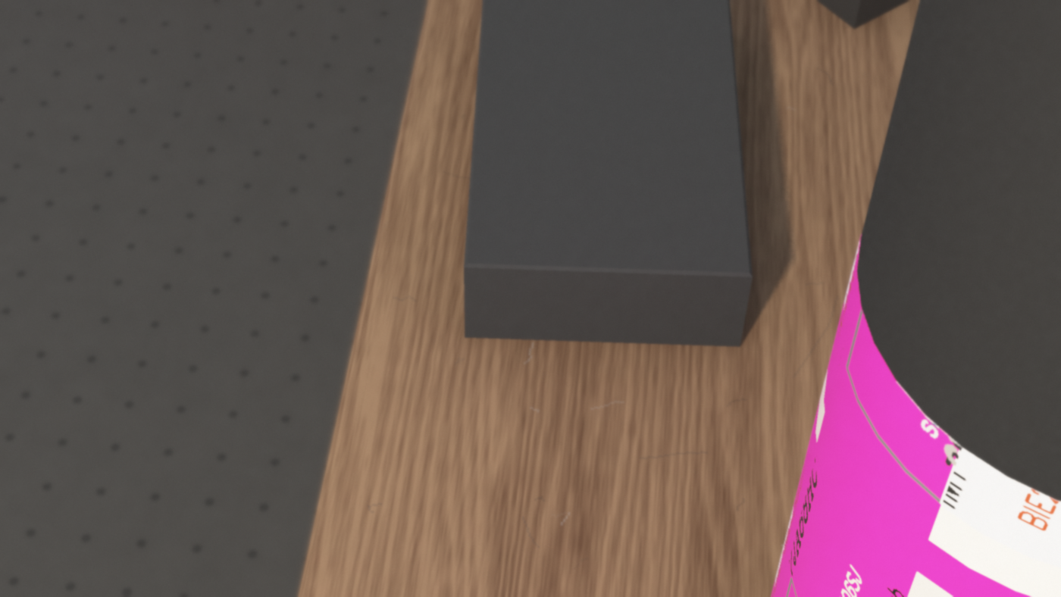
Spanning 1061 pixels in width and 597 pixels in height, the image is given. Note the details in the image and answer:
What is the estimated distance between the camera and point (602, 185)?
0.46 m

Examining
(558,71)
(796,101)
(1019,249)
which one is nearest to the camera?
(1019,249)

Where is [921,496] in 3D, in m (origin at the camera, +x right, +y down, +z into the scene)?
(0.062, 0.031, 0.265)

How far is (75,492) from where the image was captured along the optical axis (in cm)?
146.0

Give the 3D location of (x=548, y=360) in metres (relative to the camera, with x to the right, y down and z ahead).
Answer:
(0.005, 0.017, 0.459)

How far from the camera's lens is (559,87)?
0.49 m

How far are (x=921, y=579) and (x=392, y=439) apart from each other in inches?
7.57

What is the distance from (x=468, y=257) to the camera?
442 mm

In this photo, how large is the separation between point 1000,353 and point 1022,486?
0.083ft

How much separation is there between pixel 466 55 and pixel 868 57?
0.429 feet

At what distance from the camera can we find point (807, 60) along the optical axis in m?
0.54

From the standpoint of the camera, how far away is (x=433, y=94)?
529 mm

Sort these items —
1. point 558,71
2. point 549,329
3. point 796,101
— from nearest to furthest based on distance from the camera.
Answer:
1. point 549,329
2. point 558,71
3. point 796,101

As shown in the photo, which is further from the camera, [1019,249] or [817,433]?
[817,433]

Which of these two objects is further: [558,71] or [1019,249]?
[558,71]

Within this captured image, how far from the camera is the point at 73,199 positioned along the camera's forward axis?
1693mm

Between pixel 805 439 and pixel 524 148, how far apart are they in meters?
0.11

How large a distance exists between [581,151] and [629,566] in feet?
0.40

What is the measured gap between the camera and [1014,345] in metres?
0.23

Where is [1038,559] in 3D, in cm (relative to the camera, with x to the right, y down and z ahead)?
(7.8, 4.0, 25.6)

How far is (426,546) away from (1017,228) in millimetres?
231

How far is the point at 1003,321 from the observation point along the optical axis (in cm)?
22.9
